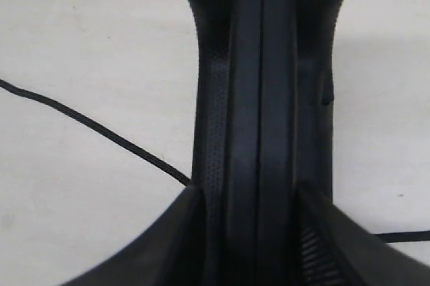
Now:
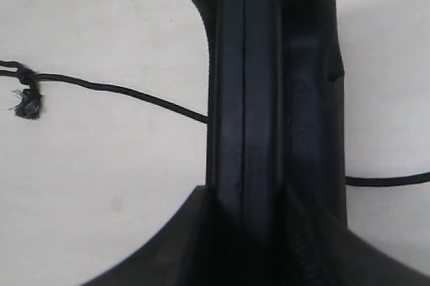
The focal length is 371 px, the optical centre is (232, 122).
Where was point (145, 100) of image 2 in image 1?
[65, 115]
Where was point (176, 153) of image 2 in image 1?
[86, 178]
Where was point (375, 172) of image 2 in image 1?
hidden
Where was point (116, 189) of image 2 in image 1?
[14, 206]
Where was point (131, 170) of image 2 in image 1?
[34, 188]
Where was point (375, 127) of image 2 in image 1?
hidden
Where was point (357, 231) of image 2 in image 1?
out of view
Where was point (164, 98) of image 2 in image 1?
[86, 117]
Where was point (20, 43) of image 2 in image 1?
out of view
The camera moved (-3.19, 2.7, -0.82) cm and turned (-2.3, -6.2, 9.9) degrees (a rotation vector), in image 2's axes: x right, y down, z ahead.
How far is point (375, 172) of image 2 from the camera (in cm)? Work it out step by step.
Same point in image 1: hidden, so can't triangulate
Depth by eye ≈ 30.9 cm
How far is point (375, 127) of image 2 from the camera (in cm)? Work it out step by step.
Same point in image 1: hidden, so can't triangulate
Depth by eye ≈ 31.5 cm
